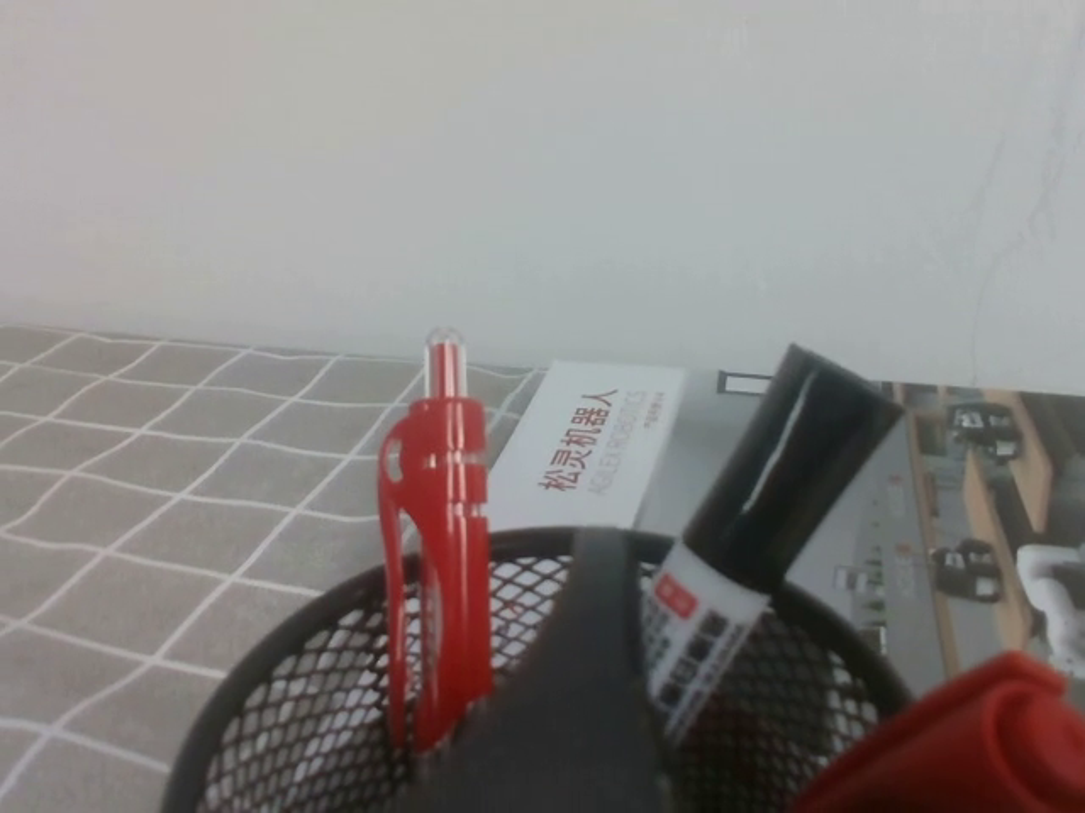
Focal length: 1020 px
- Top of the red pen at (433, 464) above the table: 12cm.
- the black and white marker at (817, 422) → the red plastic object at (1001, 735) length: 5cm.
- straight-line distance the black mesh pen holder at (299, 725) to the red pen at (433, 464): 4cm.
